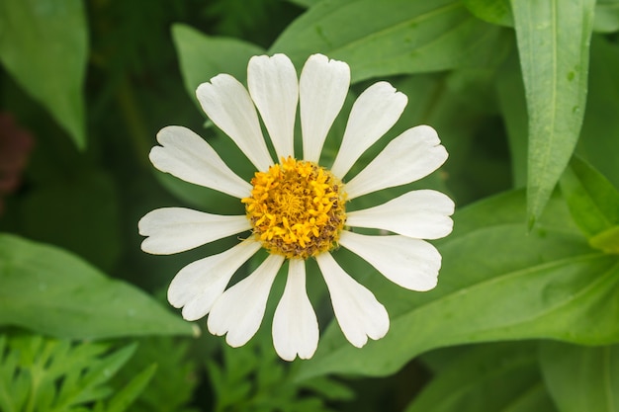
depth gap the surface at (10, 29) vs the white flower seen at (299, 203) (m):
0.052
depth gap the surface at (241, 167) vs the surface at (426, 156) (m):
0.043
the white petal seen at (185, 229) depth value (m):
0.184
